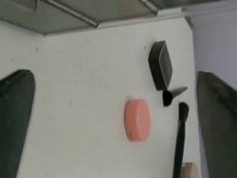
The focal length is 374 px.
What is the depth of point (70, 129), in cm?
35.2
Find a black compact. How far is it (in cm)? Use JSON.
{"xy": [159, 65], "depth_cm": 59.8}
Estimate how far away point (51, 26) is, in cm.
29.8
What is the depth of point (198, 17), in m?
1.018
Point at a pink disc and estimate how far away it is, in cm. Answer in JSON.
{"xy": [135, 120], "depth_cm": 47.1}
